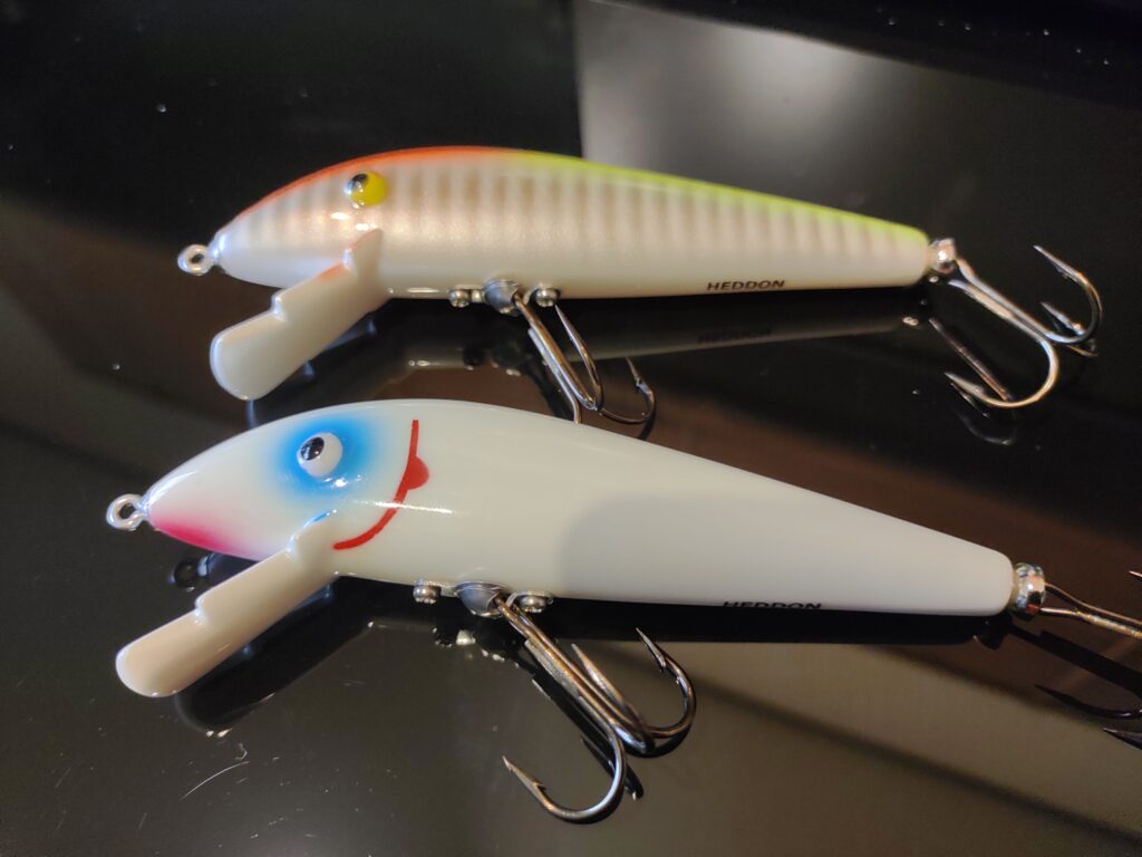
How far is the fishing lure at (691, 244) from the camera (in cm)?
14.7
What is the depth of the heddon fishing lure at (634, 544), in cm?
11.9
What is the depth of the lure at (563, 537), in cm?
11.9
